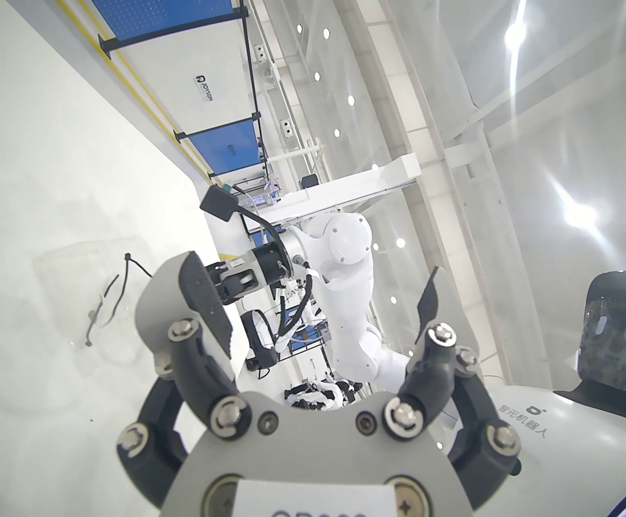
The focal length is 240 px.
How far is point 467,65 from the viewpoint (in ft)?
10.37

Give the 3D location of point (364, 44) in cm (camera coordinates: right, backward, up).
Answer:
(90.2, -436.3, 419.3)

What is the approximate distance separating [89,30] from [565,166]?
4815 millimetres

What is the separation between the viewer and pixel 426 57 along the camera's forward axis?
12.149ft

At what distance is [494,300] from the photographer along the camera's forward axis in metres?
4.21

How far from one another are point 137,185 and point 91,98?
0.14 metres

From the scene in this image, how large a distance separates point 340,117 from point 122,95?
454.5cm

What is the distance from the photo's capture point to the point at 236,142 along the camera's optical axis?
3.67m

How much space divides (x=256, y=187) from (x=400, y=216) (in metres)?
3.28

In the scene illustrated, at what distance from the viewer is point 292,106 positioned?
538.6cm

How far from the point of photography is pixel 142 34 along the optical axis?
166.2 cm

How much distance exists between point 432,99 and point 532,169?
2078 mm

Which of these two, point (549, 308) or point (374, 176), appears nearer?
point (549, 308)

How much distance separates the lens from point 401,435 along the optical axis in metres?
0.05

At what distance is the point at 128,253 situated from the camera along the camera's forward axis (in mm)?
312

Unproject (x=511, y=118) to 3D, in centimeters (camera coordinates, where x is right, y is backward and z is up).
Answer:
(262.3, -296.5, 190.0)

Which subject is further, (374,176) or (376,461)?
(374,176)

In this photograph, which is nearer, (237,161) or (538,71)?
(538,71)

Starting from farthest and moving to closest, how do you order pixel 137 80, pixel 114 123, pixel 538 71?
pixel 538 71 → pixel 137 80 → pixel 114 123

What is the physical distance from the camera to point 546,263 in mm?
3192

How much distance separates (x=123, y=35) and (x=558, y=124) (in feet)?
14.54

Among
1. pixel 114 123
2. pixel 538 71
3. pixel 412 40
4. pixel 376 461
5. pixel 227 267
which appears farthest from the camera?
pixel 412 40

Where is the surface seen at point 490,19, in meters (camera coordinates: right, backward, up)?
(2.193, -2.589, 3.034)
